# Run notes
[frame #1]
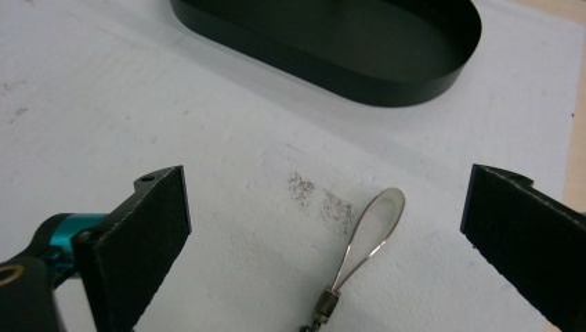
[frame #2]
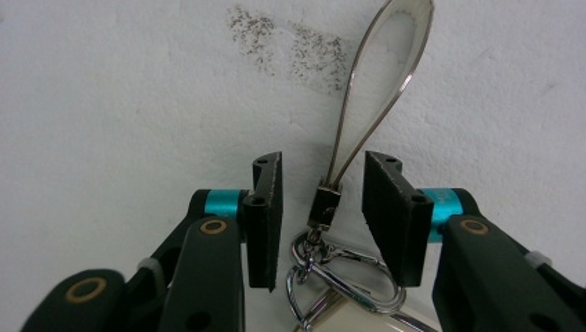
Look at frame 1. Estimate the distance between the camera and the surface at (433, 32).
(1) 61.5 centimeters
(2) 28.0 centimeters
2
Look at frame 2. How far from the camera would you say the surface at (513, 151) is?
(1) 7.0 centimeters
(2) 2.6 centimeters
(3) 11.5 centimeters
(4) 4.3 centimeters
3
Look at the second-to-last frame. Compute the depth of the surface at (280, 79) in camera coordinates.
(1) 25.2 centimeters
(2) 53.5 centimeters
1
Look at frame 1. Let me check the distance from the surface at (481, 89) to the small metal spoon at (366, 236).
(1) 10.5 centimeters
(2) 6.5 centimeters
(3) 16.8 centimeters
3
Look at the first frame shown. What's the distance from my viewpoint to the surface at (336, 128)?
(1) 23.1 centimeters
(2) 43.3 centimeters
1
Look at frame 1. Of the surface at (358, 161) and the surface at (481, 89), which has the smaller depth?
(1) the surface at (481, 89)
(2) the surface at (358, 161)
2
